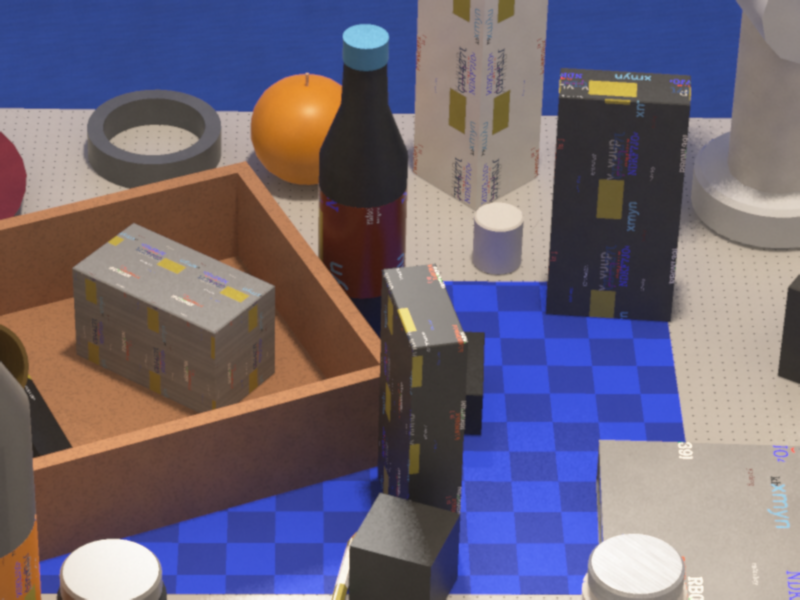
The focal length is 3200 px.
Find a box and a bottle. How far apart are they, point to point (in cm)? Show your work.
Box: pixel (174, 320), depth ~ 210.4 cm
Bottle: pixel (363, 178), depth ~ 212.4 cm
Gap across the image ~ 15.6 cm
Depth gap = 212.4 - 210.4 = 2.0 cm
Distance = sqrt(gap across the image**2 + depth gap**2) = sqrt(15.6**2 + 2.0**2) = 15.7 cm
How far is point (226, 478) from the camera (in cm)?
204.9
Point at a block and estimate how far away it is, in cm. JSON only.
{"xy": [404, 552], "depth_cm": 195.4}
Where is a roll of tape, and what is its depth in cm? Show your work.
Location: (152, 113)
Edge pixels: (88, 150), (219, 119)
Size in pixels = sqrt((219 - 88)**2 + (150 - 119)**2) = 135 px
True size ~ 10.1 cm
Depth = focal length * true size / size in pixels = 3200 * 10.1 / 135 = 239.4 cm
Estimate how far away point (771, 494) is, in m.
2.036
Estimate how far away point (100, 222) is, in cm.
221.1
